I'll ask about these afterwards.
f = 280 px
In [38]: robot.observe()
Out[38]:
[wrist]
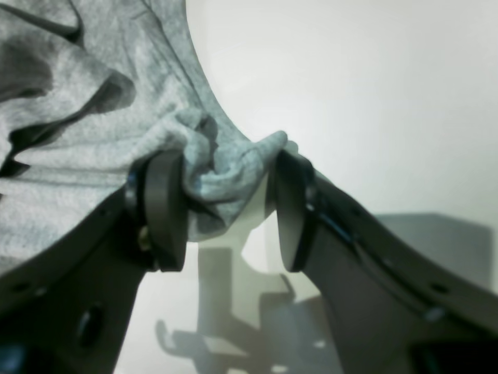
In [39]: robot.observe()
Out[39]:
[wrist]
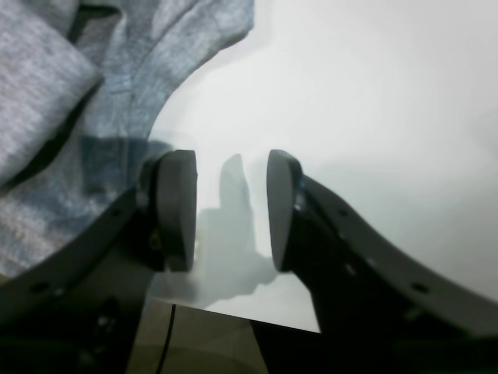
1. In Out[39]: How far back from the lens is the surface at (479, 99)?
167 millimeters
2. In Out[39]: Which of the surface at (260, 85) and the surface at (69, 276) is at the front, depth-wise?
The surface at (69, 276)
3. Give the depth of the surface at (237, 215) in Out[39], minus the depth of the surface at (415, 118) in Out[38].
46 millimeters
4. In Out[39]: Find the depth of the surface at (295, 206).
84 millimeters
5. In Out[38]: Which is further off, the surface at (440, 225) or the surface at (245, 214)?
The surface at (245, 214)
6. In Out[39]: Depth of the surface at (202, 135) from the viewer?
144 millimeters
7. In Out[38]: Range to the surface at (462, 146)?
113 millimeters
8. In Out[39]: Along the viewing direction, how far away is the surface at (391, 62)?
149 millimeters
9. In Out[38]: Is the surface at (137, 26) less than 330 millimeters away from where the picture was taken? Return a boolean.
True
